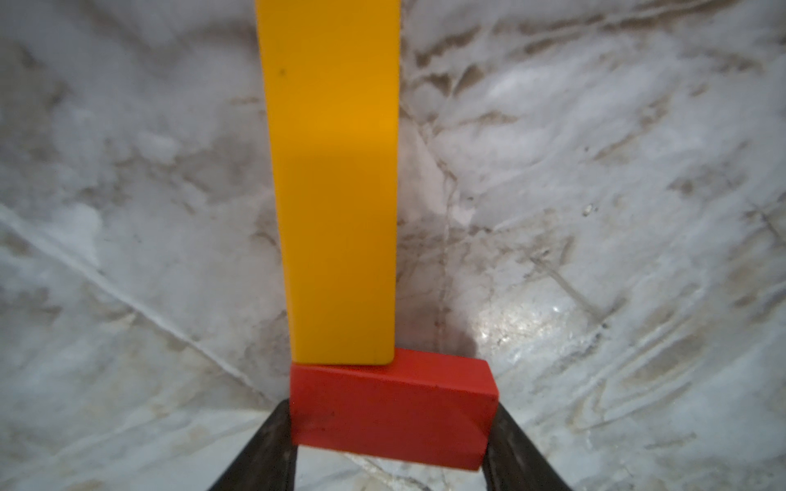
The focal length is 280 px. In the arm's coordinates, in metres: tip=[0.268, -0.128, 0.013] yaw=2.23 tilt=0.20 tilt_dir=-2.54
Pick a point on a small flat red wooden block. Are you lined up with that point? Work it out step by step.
Small flat red wooden block: pixel (396, 395)
Spot straight below the gripper: (388, 411)
Gap right in the picture ≈ 0.002 m
Gap up in the picture ≈ 0.016 m
Picture right, in the arm's axes = (cos(yaw), sin(yaw)) = (cos(2.23), sin(2.23)) = (-0.612, 0.790)
Picture up, in the arm's axes = (-sin(yaw), cos(yaw)) = (-0.790, -0.612)
Move = gap right * picture right + gap up * picture up = 0.002 * (-0.612, 0.790) + 0.016 * (-0.790, -0.612) = (-0.014, -0.008) m
Target = tip + move = (0.268, -0.128) + (-0.014, -0.008) = (0.254, -0.136) m
Length of the move = sqrt((-0.014)^2 + (-0.008)^2) = 0.016 m
Lined up (within 0.02 m)? 0.016 < 0.02, so yes
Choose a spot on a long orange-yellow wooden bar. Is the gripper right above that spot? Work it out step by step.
Long orange-yellow wooden bar: pixel (337, 182)
Spot straight below the gripper: (388, 411)
Gap right in the picture ≈ -0.013 m
Gap up in the picture ≈ 0.072 m
Picture right, in the arm's axes = (cos(yaw), sin(yaw)) = (cos(2.23), sin(2.23)) = (-0.612, 0.790)
Picture up, in the arm's axes = (-sin(yaw), cos(yaw)) = (-0.790, -0.612)
Move = gap right * picture right + gap up * picture up = -0.013 * (-0.612, 0.790) + 0.072 * (-0.790, -0.612) = (-0.049, -0.054) m
Target = tip + move = (0.268, -0.128) + (-0.049, -0.054) = (0.219, -0.182) m
Length of the move = sqrt((-0.049)^2 + (-0.054)^2) = 0.073 m
Lined up (within 0.02 m)? 0.073 >= 0.02, so no
